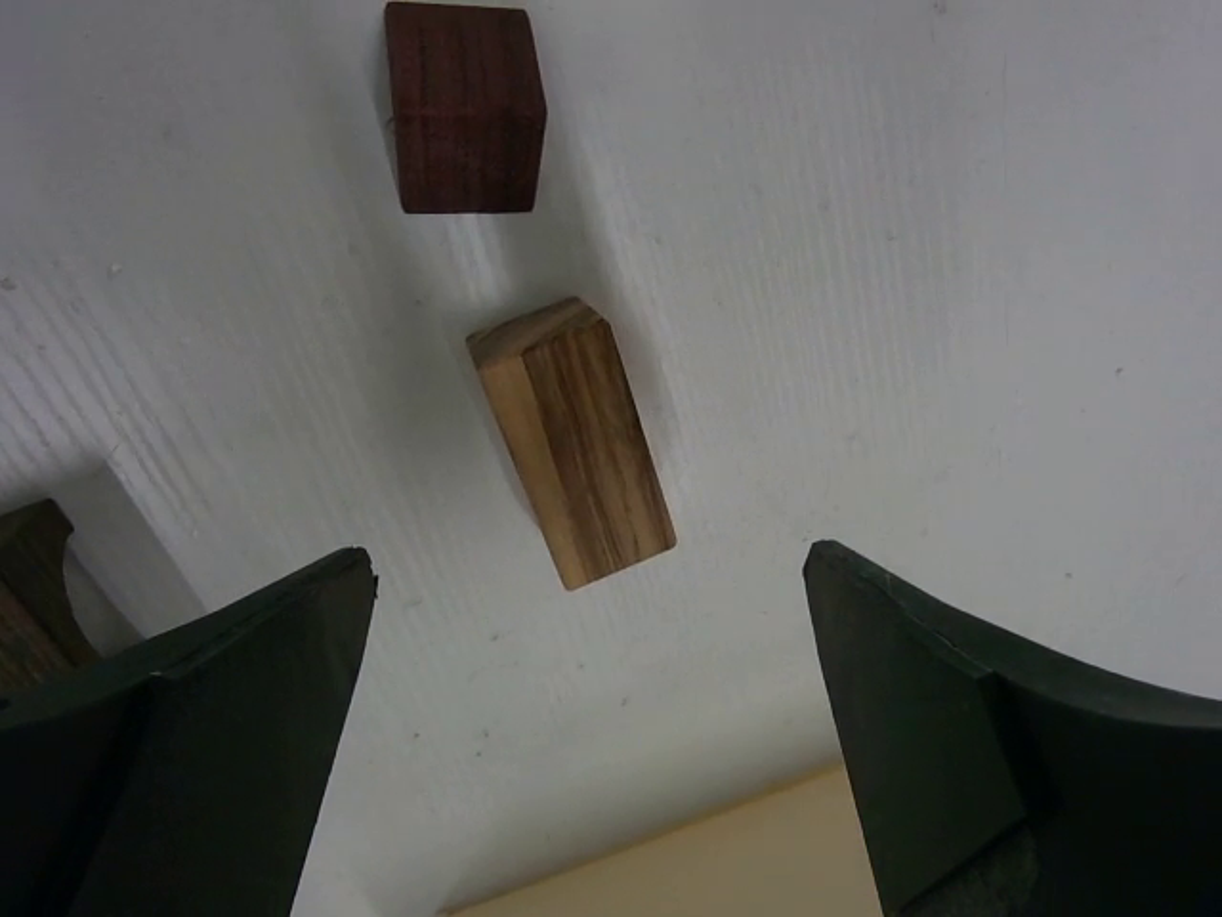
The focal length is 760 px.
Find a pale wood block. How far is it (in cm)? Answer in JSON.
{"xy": [548, 363], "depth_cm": 15.8}
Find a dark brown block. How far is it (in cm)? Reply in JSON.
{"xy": [468, 104], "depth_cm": 14.5}
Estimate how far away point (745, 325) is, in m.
0.20
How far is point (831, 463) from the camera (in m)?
0.22
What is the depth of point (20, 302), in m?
0.15
